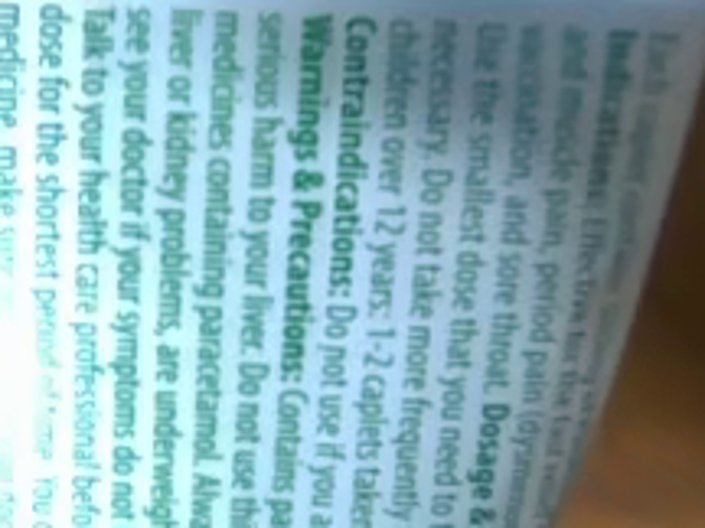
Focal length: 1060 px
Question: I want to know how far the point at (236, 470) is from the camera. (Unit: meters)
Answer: 0.065 m, roughly.

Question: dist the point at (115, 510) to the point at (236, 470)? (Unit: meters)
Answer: Roughly 0.008 m in a straight line.

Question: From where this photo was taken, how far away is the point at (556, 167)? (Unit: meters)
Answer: Depth: 0.064 m.

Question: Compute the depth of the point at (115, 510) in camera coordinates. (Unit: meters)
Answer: 0.066 m from the camera.

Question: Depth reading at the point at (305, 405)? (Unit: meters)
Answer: Looks like 0.065 m.

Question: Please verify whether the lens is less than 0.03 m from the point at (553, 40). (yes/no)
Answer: no

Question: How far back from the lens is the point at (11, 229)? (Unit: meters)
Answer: It's about 0.062 m away.

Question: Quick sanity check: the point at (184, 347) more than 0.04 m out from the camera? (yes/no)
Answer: yes

